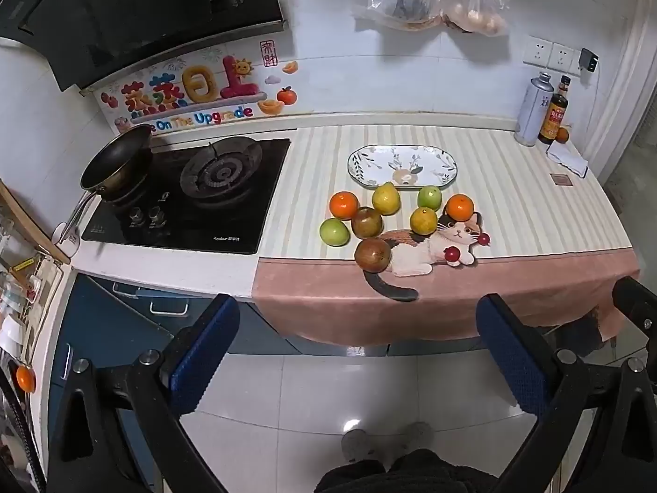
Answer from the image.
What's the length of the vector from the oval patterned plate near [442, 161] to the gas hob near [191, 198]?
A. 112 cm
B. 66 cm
B
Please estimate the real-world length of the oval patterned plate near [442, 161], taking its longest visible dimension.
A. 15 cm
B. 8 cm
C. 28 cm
C
